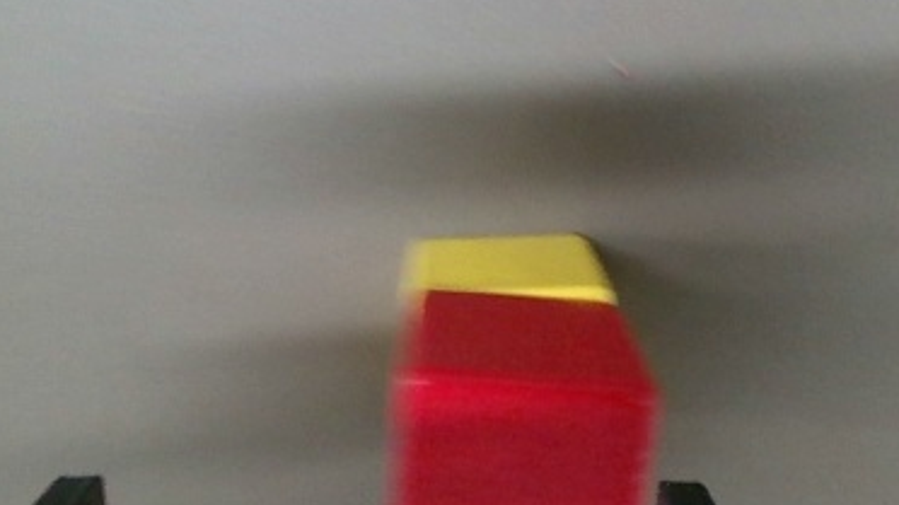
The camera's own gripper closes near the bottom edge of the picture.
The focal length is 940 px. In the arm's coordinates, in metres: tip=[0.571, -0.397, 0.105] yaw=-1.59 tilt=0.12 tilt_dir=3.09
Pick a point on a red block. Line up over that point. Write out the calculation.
Red block: pixel (523, 397)
Going straight down, the gripper lands at: (388, 461)
Gap right in the image ≈ 0.026 m
Gap up in the image ≈ 0.012 m
Image right, in the arm's axes = (cos(yaw), sin(yaw)) = (cos(-1.59), sin(-1.59)) = (-0.019, -1.000)
Image up, in the arm's axes = (-sin(yaw), cos(yaw)) = (1.000, -0.019)
Move = gap right · image right + gap up · image up = 0.026 · (-0.019, -1.000) + 0.012 · (1.000, -0.019) = (0.012, -0.026) m
Goal = tip + move = (0.571, -0.397) + (0.012, -0.026) = (0.583, -0.423) m
Length of the move = √(0.012² + (-0.026)²) = 0.029 m
Already lined up (within 0.02 m)? 0.029 ≥ 0.02, so no
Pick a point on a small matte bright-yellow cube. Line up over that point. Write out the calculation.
Small matte bright-yellow cube: pixel (523, 264)
Going straight down, the gripper lands at: (388, 461)
Gap right in the image ≈ 0.032 m
Gap up in the image ≈ 0.013 m
Image right, in the arm's axes = (cos(yaw), sin(yaw)) = (cos(-1.59), sin(-1.59)) = (-0.019, -1.000)
Image up, in the arm's axes = (-sin(yaw), cos(yaw)) = (1.000, -0.019)
Move = gap right · image right + gap up · image up = 0.032 · (-0.019, -1.000) + 0.013 · (1.000, -0.019) = (0.012, -0.032) m
Goal = tip + move = (0.571, -0.397) + (0.012, -0.032) = (0.583, -0.429) m
Length of the move = √(0.012² + (-0.032)²) = 0.034 m
Already lined up (within 0.02 m)? 0.034 ≥ 0.02, so no
